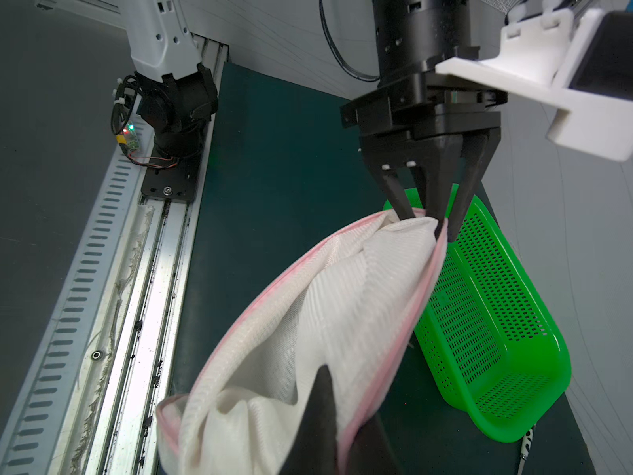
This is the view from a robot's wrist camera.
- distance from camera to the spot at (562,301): 22.2in
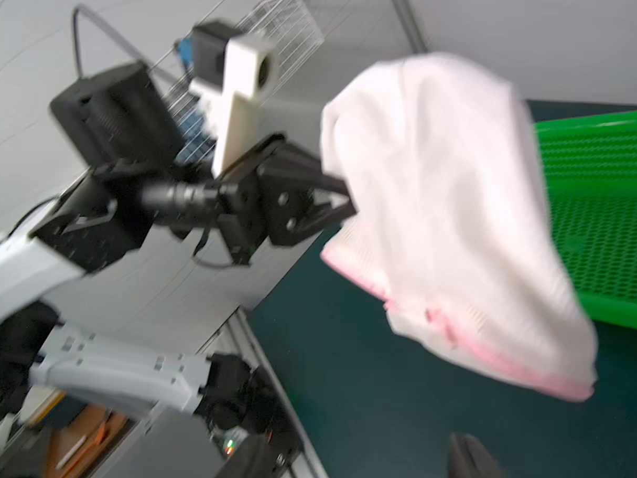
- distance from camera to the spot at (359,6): 30.5in
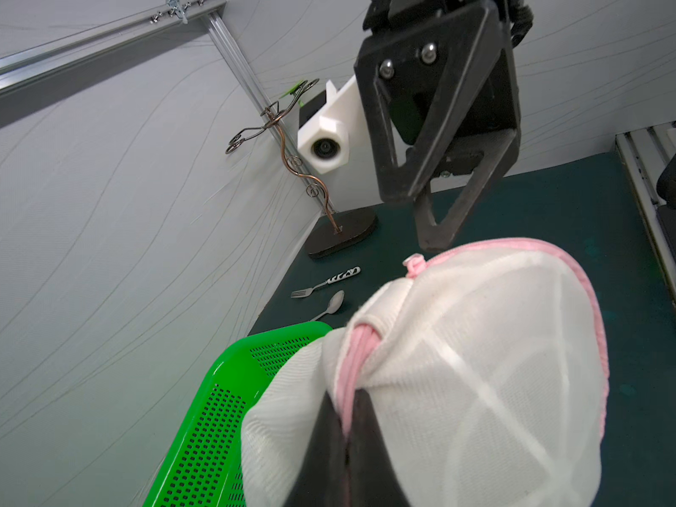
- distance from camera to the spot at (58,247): 18.3in
